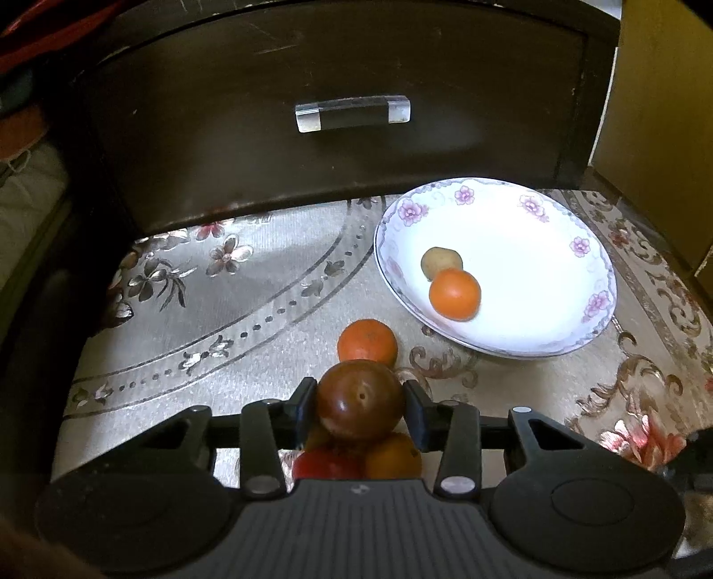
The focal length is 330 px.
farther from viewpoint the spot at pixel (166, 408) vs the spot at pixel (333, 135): spot at pixel (333, 135)
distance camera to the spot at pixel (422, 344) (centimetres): 20.7
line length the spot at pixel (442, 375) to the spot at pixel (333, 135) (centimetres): 20.5
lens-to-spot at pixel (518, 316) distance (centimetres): 20.6
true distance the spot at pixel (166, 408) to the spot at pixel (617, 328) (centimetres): 32.8
